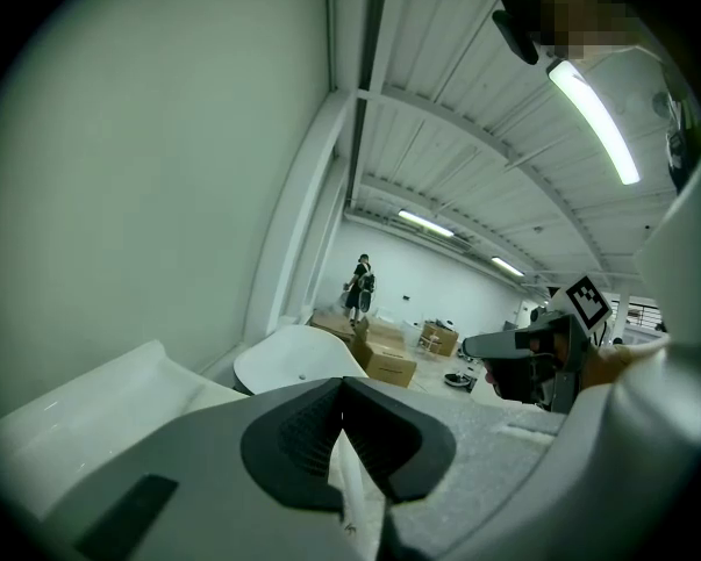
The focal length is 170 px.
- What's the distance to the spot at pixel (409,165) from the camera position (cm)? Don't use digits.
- two hundred twenty-nine centimetres
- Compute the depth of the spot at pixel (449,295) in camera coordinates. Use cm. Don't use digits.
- four hundred fifty-one centimetres
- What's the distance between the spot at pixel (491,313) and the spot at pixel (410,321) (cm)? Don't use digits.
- two hundred seventy-two centimetres
